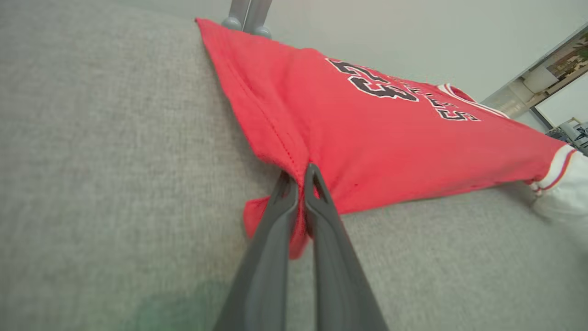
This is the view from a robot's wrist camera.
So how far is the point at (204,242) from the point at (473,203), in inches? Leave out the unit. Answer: 8.4
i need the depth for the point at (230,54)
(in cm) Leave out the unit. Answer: 15.4
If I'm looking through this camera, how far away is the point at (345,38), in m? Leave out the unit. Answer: 0.537
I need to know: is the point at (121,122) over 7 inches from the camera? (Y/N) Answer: N
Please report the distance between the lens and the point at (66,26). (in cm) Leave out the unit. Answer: 11.9
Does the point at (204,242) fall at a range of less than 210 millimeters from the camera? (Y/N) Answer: Y
